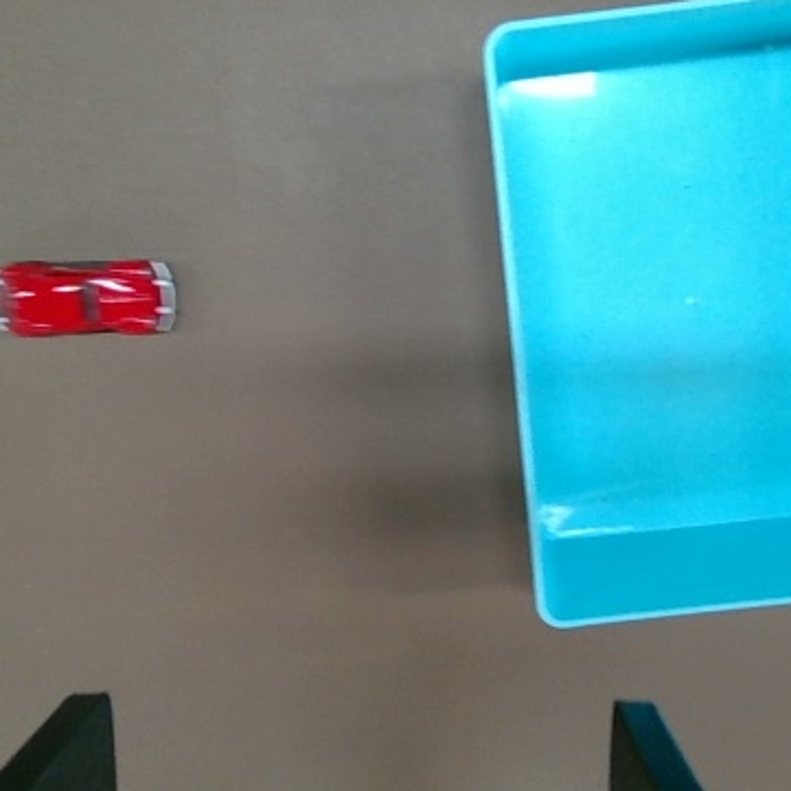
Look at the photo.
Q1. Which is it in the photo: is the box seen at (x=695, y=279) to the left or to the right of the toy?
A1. right

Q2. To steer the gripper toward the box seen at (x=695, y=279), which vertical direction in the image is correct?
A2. up

